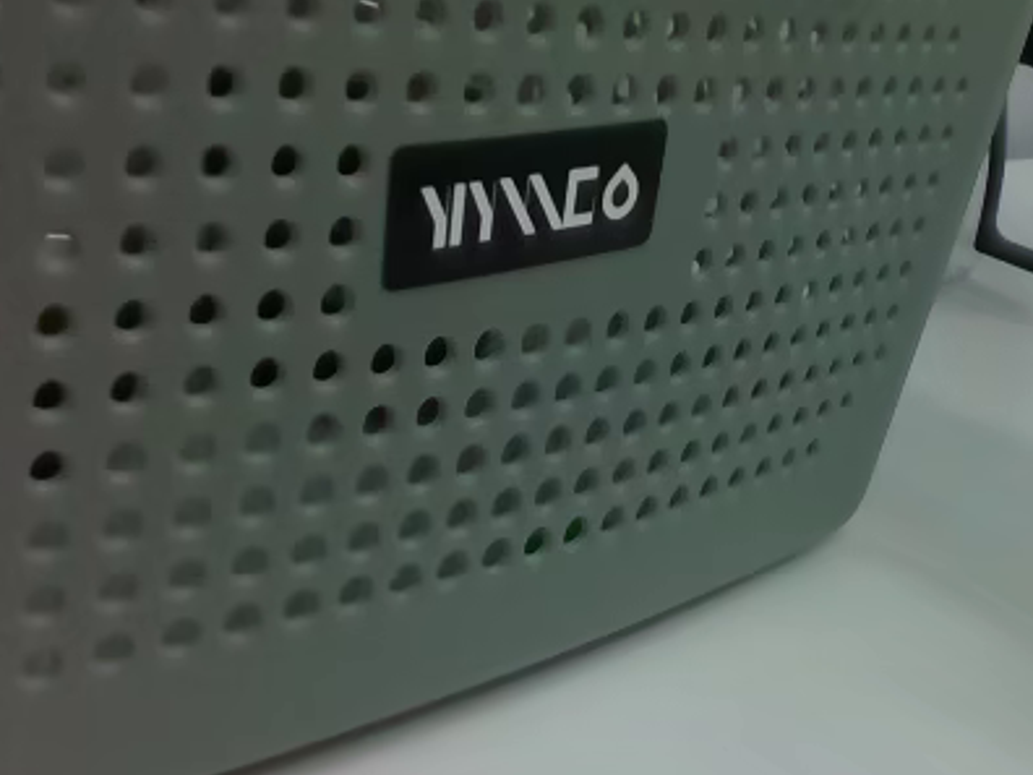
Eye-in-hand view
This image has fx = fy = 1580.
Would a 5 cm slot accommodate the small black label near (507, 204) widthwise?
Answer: yep
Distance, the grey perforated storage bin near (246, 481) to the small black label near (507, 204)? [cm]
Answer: 5.8 cm
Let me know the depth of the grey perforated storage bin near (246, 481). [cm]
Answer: 23.4 cm
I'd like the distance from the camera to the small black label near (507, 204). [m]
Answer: 0.245 m
